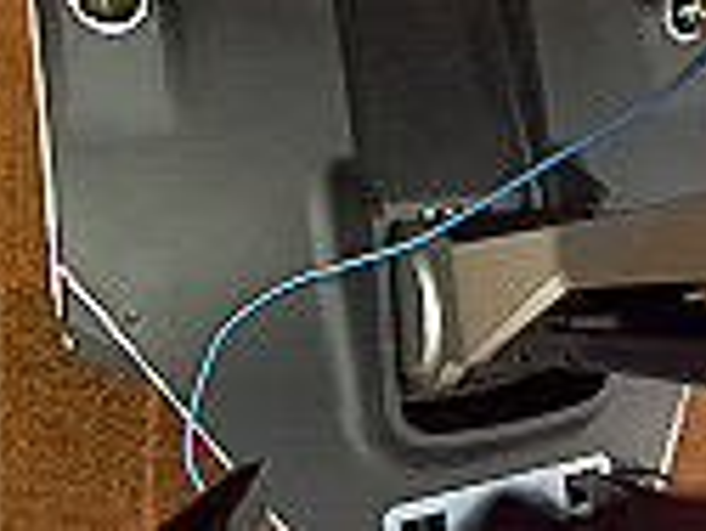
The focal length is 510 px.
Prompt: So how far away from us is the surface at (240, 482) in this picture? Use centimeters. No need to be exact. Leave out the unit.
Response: 11

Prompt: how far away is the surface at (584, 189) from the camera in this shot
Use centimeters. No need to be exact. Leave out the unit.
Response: 48

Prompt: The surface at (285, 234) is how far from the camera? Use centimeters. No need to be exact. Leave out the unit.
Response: 40

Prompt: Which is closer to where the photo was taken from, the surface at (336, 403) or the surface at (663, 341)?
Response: surface at (663, 341)

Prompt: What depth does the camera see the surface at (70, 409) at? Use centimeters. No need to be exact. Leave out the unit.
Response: 63

